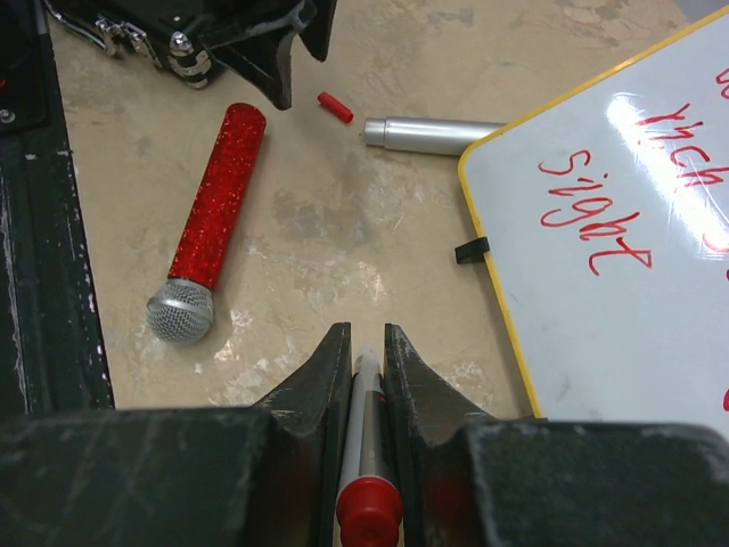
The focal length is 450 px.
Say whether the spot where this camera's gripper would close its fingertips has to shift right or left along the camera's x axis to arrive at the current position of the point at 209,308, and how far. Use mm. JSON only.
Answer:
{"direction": "left", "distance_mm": 131}

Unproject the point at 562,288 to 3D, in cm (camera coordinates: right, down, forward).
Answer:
(14.5, 0.6, 34.2)

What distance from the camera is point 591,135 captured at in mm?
353

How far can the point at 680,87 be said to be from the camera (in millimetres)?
325

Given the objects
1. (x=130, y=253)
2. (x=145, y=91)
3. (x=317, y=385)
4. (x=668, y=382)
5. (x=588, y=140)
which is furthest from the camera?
(x=145, y=91)

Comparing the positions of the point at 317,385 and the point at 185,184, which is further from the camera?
the point at 185,184

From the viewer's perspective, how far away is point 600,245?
33.4 cm

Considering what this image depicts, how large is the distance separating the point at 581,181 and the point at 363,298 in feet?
0.659

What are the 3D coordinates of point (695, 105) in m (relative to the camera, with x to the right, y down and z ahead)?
(0.231, -0.126, 0.317)

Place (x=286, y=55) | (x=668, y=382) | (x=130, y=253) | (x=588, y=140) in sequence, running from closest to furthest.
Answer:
(x=668, y=382)
(x=286, y=55)
(x=588, y=140)
(x=130, y=253)

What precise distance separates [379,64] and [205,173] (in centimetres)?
22.9

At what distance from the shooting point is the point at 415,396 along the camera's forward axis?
0.090 m

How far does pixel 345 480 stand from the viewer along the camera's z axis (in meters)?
0.080

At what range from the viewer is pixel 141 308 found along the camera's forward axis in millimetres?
390

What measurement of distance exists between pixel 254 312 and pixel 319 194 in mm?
129

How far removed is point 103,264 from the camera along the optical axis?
0.403 m

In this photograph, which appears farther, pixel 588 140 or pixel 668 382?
pixel 588 140

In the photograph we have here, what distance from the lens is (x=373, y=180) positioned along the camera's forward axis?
0.436m

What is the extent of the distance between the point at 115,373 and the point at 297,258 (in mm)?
180

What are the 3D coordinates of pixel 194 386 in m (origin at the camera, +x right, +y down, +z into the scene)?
(-0.148, 0.087, 0.367)

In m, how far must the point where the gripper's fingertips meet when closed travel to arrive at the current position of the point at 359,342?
0.234

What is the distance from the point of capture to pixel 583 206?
13.63 inches

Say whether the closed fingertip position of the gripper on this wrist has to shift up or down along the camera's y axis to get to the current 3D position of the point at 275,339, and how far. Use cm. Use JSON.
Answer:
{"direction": "down", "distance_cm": 3.2}

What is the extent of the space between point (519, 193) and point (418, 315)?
0.440 ft

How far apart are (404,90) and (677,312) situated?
0.333 metres

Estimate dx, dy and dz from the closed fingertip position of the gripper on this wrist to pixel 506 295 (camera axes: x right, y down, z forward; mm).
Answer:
(110, -6, 216)

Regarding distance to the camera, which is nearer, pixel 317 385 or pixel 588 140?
pixel 317 385
